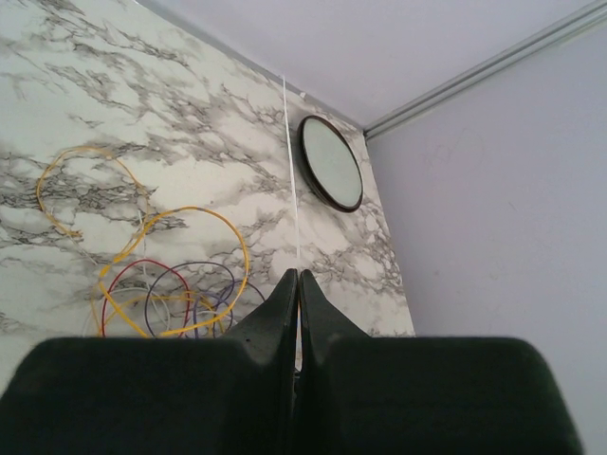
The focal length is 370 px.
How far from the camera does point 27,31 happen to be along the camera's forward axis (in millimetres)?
376

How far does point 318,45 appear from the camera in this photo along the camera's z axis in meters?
0.714

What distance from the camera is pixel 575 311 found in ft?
2.340

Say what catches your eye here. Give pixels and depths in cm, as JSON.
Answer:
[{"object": "dish", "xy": [332, 163], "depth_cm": 73.5}]

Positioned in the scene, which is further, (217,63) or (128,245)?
(217,63)

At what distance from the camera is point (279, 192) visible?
61.1cm

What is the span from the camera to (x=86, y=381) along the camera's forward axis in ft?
0.103

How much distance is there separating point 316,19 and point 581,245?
66.0 centimetres

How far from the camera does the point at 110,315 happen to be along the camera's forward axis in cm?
34.9

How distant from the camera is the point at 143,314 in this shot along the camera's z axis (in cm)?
37.4

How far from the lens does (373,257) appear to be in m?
0.786

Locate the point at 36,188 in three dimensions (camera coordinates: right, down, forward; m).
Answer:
(-0.243, -0.037, 0.335)

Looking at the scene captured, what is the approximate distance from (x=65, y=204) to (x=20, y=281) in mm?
82

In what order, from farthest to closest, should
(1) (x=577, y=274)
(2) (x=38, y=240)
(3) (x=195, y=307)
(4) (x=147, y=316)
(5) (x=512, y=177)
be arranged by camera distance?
(5) (x=512, y=177)
(1) (x=577, y=274)
(3) (x=195, y=307)
(4) (x=147, y=316)
(2) (x=38, y=240)

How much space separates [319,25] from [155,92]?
1.139 feet

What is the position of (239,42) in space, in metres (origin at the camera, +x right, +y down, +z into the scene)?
(-0.114, -0.335, 0.663)

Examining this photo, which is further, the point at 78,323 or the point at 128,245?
the point at 128,245

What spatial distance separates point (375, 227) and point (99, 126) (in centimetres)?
59.4
